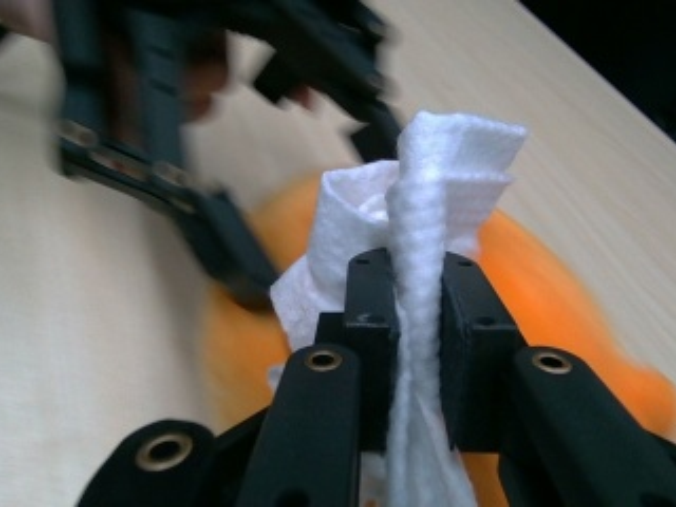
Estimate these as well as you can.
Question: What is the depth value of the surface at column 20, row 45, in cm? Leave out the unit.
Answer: 28.7

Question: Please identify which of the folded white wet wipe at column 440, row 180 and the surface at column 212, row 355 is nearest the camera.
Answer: folded white wet wipe at column 440, row 180

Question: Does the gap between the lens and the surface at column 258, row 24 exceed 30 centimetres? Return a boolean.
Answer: False

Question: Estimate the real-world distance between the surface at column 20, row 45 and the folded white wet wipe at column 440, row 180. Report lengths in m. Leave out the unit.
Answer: 0.310

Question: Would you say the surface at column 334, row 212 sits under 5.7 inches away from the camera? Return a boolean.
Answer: True

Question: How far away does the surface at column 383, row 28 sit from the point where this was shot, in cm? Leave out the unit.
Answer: 16.6

